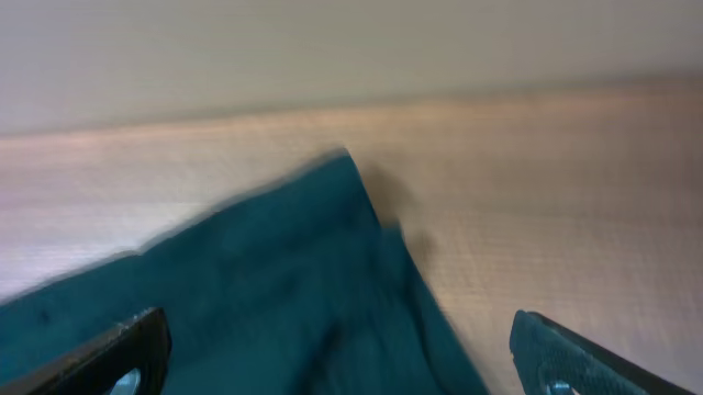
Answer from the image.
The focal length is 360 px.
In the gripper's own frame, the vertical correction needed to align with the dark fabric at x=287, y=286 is 4 inches down.
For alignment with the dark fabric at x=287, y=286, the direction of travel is left.
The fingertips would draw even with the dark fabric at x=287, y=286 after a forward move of 5 inches.
